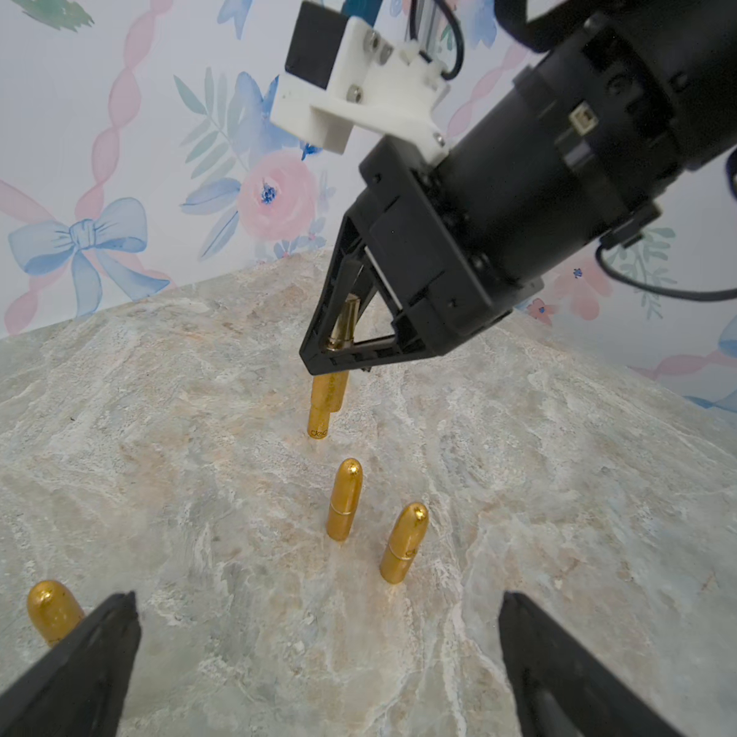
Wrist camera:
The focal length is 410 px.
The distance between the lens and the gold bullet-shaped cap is 19.5cm.
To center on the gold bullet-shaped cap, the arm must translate left.
